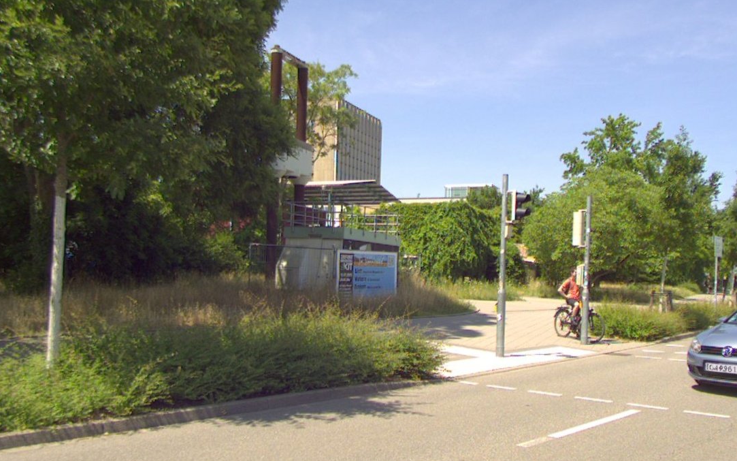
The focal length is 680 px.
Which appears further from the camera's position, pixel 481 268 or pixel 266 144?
pixel 481 268

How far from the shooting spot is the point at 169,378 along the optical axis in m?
7.50

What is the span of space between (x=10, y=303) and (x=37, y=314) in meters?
0.97

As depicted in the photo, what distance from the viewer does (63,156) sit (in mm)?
7122

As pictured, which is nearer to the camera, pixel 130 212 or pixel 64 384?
pixel 64 384

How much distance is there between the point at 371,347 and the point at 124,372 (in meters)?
3.58

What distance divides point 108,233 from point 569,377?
17460 mm

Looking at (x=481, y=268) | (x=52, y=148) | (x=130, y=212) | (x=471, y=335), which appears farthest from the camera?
(x=481, y=268)

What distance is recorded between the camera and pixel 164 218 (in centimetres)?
1585

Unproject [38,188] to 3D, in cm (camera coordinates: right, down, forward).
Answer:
(-885, -105, 1811)

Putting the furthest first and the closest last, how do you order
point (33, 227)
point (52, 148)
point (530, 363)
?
1. point (33, 227)
2. point (530, 363)
3. point (52, 148)

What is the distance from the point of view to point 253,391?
8129 mm

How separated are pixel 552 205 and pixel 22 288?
1247 inches

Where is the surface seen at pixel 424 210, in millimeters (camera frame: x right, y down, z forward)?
(3818, -1260, 46565)

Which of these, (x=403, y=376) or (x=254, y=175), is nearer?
(x=403, y=376)

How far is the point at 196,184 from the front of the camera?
15574 millimetres

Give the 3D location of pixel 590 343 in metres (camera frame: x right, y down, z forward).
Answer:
(5.32, 2.62, 16.16)

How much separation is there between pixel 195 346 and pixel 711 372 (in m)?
7.18

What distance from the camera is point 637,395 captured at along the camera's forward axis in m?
9.03

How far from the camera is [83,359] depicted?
7211 mm

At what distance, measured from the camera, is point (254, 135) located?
16.8 metres

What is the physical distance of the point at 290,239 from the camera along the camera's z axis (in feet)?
81.4

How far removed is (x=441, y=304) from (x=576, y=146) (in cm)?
4012
